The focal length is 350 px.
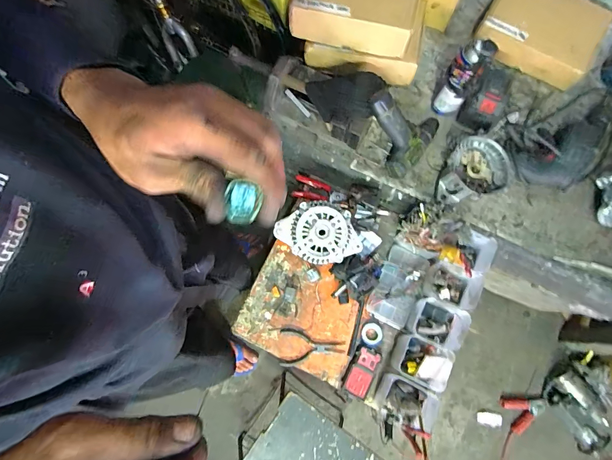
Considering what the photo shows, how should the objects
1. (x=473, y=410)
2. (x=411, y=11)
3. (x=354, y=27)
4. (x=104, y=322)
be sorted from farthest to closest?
(x=473, y=410) → (x=411, y=11) → (x=354, y=27) → (x=104, y=322)

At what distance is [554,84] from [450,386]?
39.94 inches

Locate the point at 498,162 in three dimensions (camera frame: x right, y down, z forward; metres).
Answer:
(0.451, -0.157, 0.816)

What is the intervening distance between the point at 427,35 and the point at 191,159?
3.146 feet

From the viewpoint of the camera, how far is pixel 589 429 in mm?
1184

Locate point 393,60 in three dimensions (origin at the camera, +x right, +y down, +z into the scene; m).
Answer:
(0.206, -0.398, 0.819)

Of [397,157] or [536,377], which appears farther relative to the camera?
[536,377]

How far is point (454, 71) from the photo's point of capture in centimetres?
74.6

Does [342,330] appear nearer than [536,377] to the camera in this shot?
Yes

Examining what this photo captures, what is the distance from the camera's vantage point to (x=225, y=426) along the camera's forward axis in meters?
1.255

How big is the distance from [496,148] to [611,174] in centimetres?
26.5

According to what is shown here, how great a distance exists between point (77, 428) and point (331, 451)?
2.278 feet

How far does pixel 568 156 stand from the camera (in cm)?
79.8

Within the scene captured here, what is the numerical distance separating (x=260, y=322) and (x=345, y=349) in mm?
213

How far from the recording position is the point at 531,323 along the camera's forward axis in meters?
1.347

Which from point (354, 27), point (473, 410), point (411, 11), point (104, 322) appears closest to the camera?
point (104, 322)

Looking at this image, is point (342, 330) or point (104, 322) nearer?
point (104, 322)

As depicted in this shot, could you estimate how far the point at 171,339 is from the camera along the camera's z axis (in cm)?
44.7

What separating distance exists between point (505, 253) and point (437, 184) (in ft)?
0.808

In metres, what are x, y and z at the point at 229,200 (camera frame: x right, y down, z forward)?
(-0.049, -0.019, 0.224)

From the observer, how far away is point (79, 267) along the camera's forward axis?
291mm

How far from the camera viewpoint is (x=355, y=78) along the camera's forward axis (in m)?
0.811

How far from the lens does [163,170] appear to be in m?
0.223
